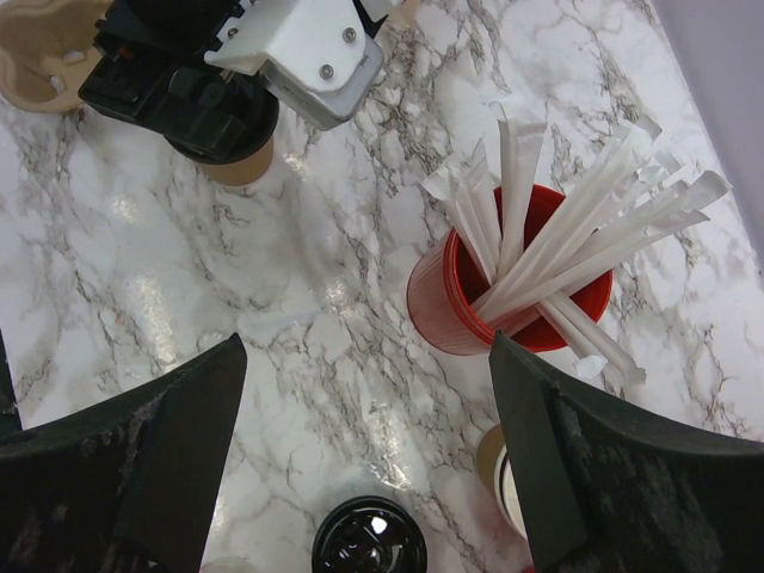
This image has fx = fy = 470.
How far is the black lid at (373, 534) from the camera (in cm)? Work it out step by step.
Physical size ≈ 8.2 cm
Endpoints: (316, 534), (421, 534)
Size in the image = 421 − 316 = 105 px
Distance from the camera = focal length × physical size ÷ size in the image = 470 × 8.2 ÷ 105 = 36.7 cm
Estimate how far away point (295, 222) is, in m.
0.429
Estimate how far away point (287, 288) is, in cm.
41.8
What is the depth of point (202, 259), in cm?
41.3
